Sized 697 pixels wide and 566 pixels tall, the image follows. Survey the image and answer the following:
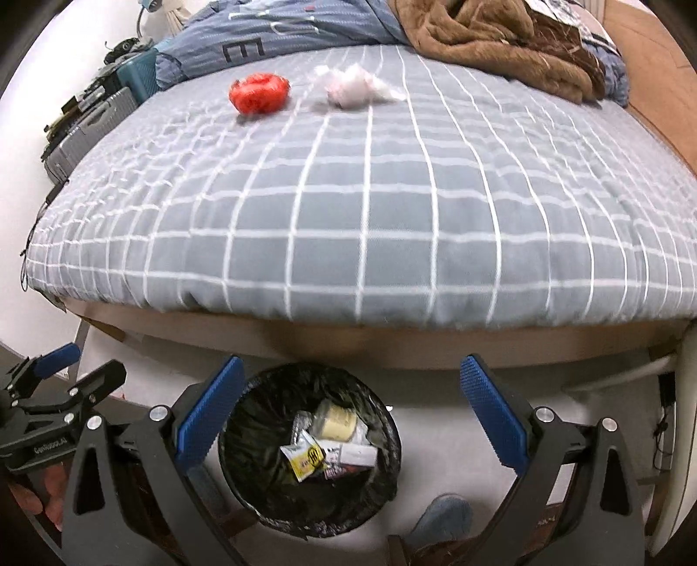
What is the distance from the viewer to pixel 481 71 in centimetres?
43.1

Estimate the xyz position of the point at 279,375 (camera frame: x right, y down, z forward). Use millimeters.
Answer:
(-118, 144, 390)

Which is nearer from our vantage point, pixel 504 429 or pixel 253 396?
pixel 504 429

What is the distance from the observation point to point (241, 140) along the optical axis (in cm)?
26.8

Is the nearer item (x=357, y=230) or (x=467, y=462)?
(x=357, y=230)

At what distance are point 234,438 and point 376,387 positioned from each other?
0.348 m

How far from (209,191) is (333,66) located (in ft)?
1.565

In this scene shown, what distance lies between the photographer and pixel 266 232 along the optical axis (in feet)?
0.599

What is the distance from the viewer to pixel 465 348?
0.279 meters

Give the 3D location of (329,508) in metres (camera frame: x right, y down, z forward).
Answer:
(-0.041, 0.367, 0.323)

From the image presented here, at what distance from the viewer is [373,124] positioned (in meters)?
0.249

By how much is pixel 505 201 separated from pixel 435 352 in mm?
188

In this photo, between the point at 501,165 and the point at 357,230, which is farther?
the point at 501,165

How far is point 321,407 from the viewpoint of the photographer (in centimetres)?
48.0

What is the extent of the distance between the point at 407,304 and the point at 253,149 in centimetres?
21.8

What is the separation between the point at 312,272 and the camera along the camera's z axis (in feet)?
0.586

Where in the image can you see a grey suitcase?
(83, 131)

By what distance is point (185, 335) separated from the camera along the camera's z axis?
0.373 m
